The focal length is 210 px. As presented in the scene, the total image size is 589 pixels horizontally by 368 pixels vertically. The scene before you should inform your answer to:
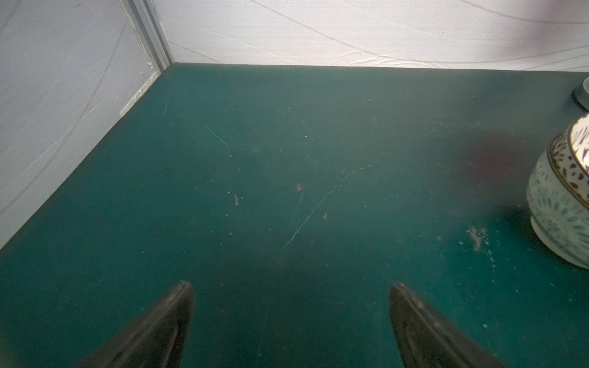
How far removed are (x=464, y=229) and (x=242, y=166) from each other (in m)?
0.217

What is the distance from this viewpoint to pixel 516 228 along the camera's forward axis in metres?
0.178

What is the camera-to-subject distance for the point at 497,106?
28.7 cm

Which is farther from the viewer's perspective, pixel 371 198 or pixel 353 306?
pixel 371 198

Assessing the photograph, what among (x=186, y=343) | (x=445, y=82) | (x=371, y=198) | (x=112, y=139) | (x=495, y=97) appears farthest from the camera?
(x=445, y=82)

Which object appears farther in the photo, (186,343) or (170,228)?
(170,228)

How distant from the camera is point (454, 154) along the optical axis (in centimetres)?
23.2

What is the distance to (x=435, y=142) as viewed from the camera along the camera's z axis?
0.798 feet

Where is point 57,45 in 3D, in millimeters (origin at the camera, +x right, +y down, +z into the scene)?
(-274, -147, 240)

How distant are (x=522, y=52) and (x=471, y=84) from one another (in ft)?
0.374

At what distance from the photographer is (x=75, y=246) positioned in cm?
17.6

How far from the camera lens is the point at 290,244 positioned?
0.173 meters

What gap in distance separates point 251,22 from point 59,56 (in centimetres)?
25.0

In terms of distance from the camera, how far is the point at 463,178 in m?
0.210

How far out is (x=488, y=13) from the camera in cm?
30.9

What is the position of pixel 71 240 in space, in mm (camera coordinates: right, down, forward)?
(-192, 50, 179)

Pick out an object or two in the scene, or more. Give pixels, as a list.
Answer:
- lattice bowl (564, 207)

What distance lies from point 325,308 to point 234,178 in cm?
14.0
